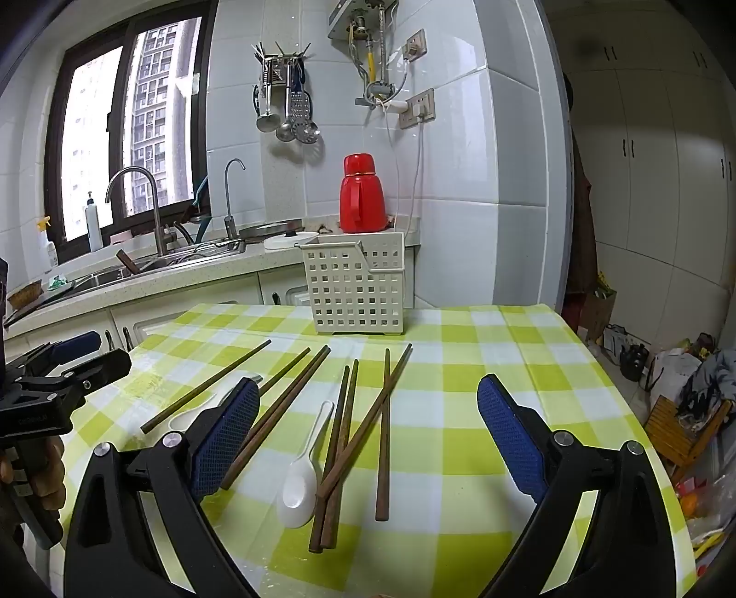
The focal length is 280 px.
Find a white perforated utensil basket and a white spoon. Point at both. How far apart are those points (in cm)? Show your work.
White perforated utensil basket: pixel (353, 273), depth ≈ 40.2 cm
White spoon: pixel (297, 497), depth ≈ 17.9 cm
Gap in the image plane ≈ 19.8 cm
Depth gap = 40.2 - 17.9 = 22.3 cm
Total distance = sqrt(gap in the image plane^2 + depth gap^2) = sqrt(19.8^2 + 22.3^2) = 29.8 cm
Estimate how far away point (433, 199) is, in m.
0.692
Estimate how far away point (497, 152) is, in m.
0.461
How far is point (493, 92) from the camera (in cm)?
41.2
